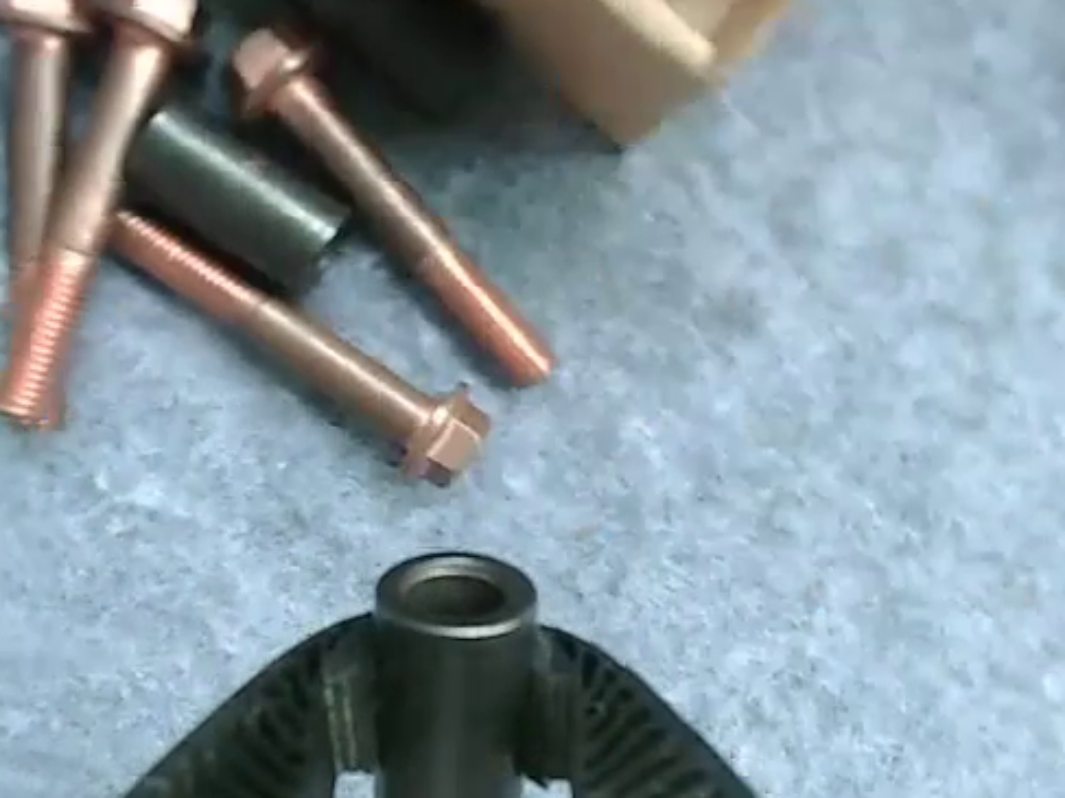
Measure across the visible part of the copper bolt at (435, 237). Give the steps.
Physical span ~ 7.0 cm
Endpoints: (240, 46), (548, 347)
Span in the image = sqrt((548 - 240)**2 + (347 - 46)**2) = 431 px
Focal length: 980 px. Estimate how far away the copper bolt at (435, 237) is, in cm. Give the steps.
Distance = focal length * physical span / span in the image = 980 * 7.0 / 431 = 15.9 cm
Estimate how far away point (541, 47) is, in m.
0.159
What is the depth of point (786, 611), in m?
0.190
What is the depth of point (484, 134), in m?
0.176
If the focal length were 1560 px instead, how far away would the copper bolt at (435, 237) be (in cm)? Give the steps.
Distance = focal length * physical span / span in the image = 1560 * 7.0 / 431 = 25.3 cm
